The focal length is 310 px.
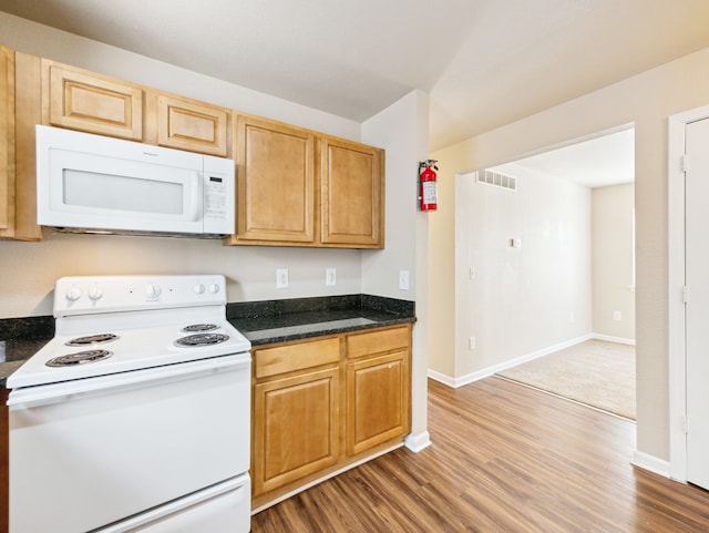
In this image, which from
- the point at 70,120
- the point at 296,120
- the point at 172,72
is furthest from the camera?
the point at 296,120

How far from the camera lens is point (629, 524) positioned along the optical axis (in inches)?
61.2

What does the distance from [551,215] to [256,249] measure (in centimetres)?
428

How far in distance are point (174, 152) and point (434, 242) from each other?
2.67 meters

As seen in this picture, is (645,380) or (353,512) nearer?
(353,512)

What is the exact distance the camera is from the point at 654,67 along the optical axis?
1.91 metres

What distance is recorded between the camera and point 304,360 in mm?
1747

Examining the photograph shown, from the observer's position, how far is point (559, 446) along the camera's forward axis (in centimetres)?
225

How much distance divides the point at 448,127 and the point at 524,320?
8.86ft

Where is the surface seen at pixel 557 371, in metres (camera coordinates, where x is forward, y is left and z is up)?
(3.72, -2.43, -1.26)

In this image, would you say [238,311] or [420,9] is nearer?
[420,9]

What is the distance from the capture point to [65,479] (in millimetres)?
1104

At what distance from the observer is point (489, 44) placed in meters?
1.73

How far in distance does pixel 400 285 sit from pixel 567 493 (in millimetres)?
1549

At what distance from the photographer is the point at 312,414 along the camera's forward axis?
5.85 feet

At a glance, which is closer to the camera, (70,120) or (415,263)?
(70,120)

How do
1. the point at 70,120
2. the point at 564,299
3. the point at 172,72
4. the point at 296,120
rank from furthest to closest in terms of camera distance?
1. the point at 564,299
2. the point at 296,120
3. the point at 172,72
4. the point at 70,120

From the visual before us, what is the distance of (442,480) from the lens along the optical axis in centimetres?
188

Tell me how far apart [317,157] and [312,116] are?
0.54m

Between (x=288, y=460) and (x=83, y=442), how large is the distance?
95cm

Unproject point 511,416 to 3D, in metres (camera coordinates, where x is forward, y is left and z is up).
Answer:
(2.68, -1.35, -1.29)

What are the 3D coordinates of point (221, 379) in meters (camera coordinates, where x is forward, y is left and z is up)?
(1.38, 0.59, -0.50)

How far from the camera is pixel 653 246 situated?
196 cm
